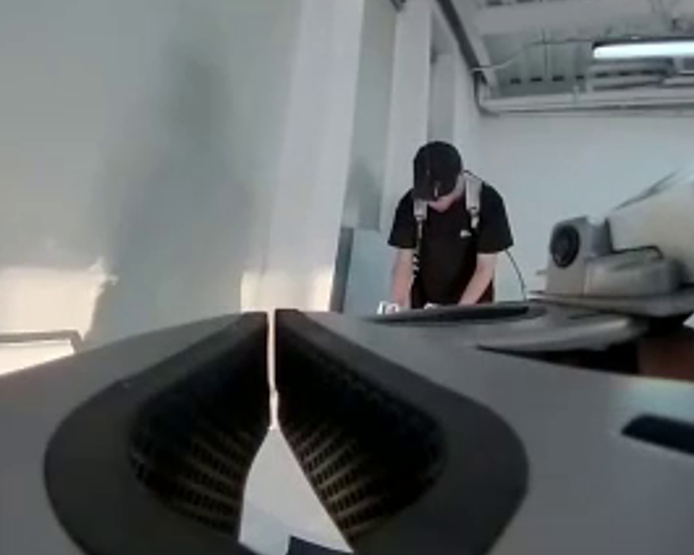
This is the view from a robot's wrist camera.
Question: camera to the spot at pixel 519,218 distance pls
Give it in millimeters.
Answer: Approximately 3761 mm.

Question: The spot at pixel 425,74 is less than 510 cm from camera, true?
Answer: Yes.

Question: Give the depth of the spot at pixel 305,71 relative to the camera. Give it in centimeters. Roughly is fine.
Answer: Approximately 124 cm.

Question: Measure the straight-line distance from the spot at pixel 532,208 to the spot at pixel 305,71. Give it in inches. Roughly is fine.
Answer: Approximately 124 in.

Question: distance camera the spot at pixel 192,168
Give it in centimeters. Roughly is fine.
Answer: Approximately 94 cm.

